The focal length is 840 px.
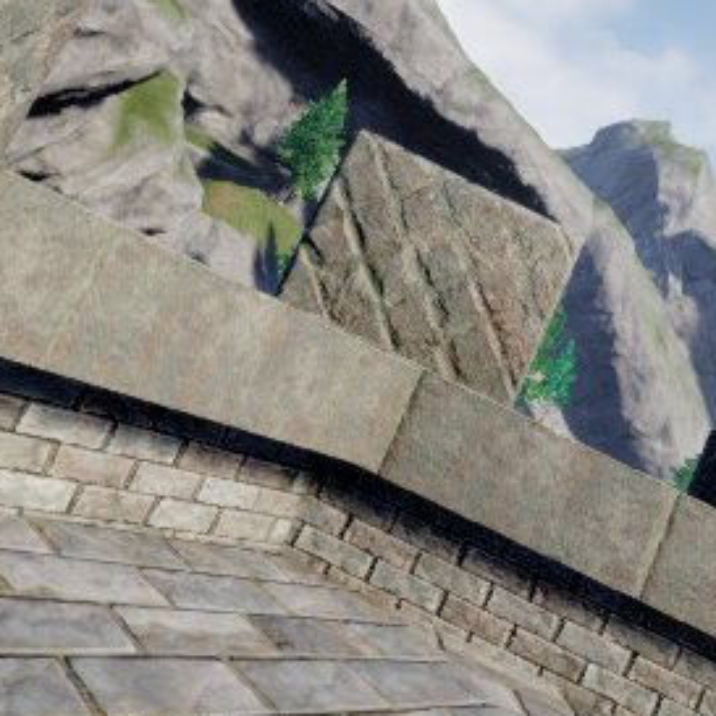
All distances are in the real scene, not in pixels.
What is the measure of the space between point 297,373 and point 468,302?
129 centimetres

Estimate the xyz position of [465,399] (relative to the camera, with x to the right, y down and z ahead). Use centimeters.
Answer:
(50, 16, 406)

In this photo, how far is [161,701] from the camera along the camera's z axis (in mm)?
2362

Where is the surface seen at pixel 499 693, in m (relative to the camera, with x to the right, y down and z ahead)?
(0.58, 1.31, 3.78)

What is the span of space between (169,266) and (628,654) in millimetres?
2954

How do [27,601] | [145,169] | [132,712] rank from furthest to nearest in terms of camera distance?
[145,169] > [27,601] > [132,712]

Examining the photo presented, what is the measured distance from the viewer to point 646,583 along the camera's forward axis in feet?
13.8

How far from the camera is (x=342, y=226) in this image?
14.1ft

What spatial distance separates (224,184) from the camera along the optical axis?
6478cm

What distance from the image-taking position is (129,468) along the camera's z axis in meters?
3.32

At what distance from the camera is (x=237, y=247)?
2506 inches

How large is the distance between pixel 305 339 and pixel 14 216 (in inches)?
52.7

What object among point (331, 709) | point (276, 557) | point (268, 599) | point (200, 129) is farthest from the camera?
point (200, 129)

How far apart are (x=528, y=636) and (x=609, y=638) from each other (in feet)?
1.28

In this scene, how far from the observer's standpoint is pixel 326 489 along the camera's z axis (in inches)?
165

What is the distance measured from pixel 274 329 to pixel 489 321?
5.00ft

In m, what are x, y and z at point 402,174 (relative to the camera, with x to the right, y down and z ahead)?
(0.23, -0.99, 4.31)

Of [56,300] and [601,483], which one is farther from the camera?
[601,483]

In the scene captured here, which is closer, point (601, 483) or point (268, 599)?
point (268, 599)

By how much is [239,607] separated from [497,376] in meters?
1.81

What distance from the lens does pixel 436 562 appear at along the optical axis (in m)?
4.25

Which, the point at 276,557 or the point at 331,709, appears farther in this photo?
the point at 276,557

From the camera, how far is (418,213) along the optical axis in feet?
14.2
